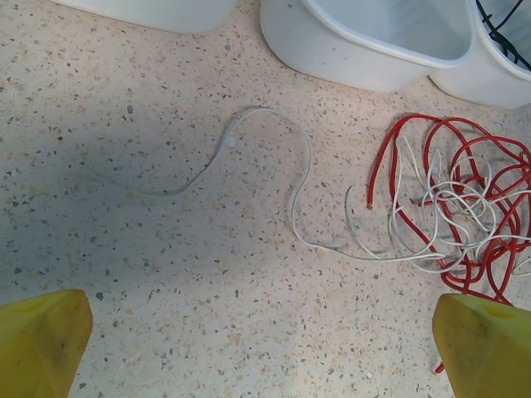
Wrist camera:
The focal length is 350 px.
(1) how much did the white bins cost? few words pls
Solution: Can't tell from the photo
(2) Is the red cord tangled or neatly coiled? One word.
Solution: Tangled
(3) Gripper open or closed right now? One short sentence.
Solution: The gripper is open.
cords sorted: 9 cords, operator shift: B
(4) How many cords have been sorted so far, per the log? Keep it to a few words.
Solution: 9 cords
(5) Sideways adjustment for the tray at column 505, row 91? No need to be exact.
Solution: 216 mm right.
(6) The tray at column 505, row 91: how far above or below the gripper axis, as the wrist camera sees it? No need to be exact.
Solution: 8 mm up.
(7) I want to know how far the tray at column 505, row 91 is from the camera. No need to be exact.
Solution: ~304 mm.
